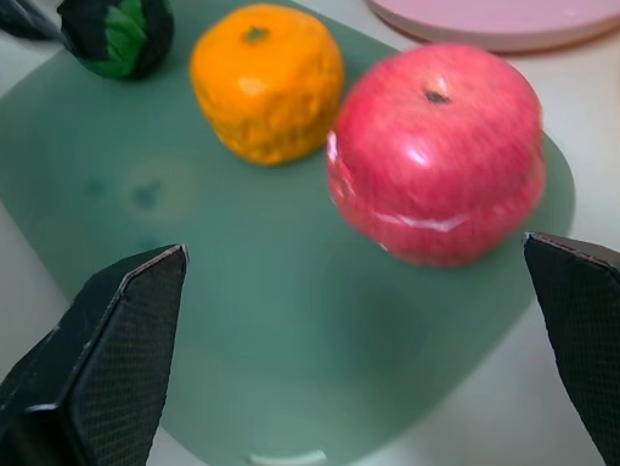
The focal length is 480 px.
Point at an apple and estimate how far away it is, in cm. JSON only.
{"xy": [435, 166], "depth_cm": 14.5}
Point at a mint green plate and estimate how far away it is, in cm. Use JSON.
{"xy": [320, 343], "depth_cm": 18.0}
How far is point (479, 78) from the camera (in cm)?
15.3
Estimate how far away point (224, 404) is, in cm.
17.2
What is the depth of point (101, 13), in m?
0.25
